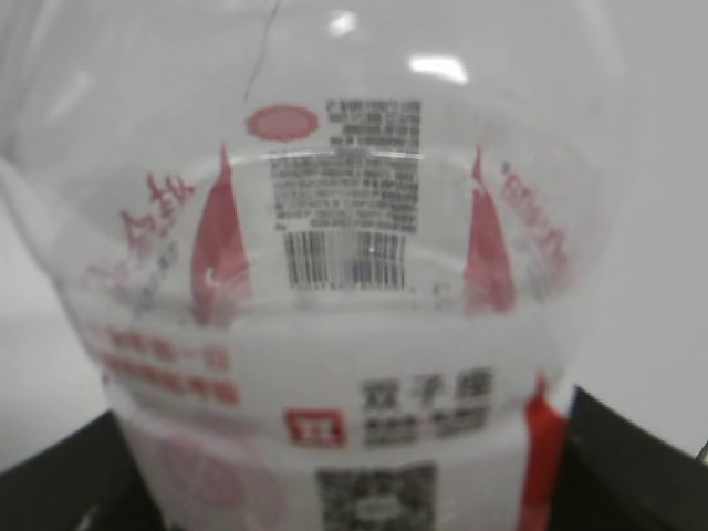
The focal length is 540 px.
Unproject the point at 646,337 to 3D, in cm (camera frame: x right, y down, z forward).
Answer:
(14.3, 4.6, 27.0)

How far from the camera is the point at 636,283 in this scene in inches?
10.70

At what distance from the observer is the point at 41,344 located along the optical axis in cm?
43.0

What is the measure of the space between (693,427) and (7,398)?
1.346 feet

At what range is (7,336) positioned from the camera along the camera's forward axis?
0.424 metres

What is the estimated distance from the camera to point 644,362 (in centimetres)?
27.1

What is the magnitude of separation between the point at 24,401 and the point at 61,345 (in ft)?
0.231

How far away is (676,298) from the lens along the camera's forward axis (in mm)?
263

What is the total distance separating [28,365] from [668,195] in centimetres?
43.1

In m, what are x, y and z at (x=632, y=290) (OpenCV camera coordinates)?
(0.137, 0.022, 0.273)

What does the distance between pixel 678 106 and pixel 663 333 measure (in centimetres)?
10.9

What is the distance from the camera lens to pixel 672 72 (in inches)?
10.26

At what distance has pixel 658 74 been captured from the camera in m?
0.265

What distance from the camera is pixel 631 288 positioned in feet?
0.896

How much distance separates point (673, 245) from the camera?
263 mm

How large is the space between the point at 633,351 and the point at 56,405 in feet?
1.200

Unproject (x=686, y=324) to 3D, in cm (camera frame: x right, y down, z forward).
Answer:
(15.7, 3.8, 26.1)
